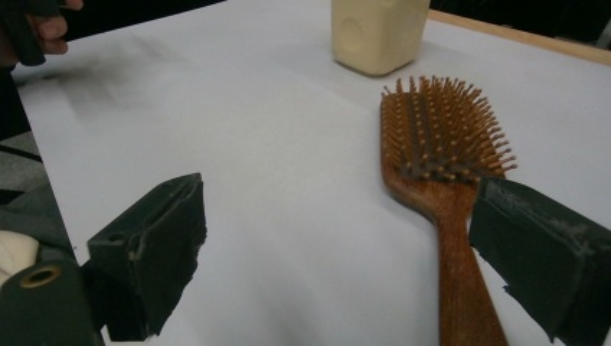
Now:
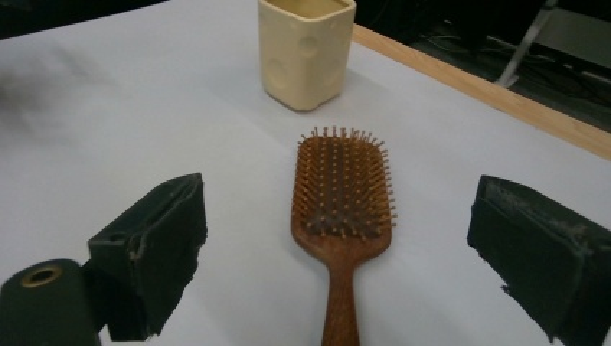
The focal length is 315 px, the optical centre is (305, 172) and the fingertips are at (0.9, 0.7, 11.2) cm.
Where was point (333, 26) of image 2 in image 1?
out of view
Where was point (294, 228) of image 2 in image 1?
[387, 175]
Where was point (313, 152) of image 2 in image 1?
[403, 101]
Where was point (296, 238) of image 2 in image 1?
[390, 186]
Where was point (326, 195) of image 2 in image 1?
[426, 141]
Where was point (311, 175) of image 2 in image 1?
[405, 123]
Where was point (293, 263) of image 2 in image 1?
[387, 215]
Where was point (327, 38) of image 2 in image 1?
out of view
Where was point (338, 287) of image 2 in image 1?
[452, 234]
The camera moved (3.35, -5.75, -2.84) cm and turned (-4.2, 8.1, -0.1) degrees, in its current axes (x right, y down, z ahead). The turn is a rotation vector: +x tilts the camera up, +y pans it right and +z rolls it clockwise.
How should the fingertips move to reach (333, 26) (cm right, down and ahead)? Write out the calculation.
Same point in image 1: out of view, so can't triangulate
Depth by eye ≈ 30.2 cm
Right of the camera ≈ 2.8 cm
Down from the camera ≈ -14.1 cm
From the fingertips = (right, down, depth) - fingertips = (2.8, -14.1, 30.2) - (0.9, 0.7, 11.2) = (1.9, -14.8, 19.0) cm
Would the fingertips close on that exact spot? no
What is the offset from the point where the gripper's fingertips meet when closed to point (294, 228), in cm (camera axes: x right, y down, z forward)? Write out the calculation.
Same point in image 1: (387, 175)
Lens distortion: small
With the camera's turn undone = (387, 175) rotated by (4.2, -8.1, 0.1) degrees = (341, 152)
Disparity in y = 152 - 228 = -76 px
Pixels from centre = 152 - 172 = -20 px
Depth = (focal length × move down - pixels from centre × move ahead) / disparity = (315 × (-5.75) - (-20) × (-2.84)) / (-76) = (-1811.25 - 56.8) / (-76) = -1868.05 / (-76) = 24.6 cm
Right of the camera = (x - centre x) × depth / focal length = (294 - 305) × 24.6 / 315 = -0.9 cm
Down from the camera = (y - centre y) × depth / focal length = (228 - 172) × 24.6 / 315 = 4.4 cm
From the fingertips = (right, down, depth) - fingertips = (-0.9, 4.4, 24.6) - (0.9, 0.7, 11.2) = (-1.8, 3.7, 13.4) cm
Would the fingertips close on that exact spot? no
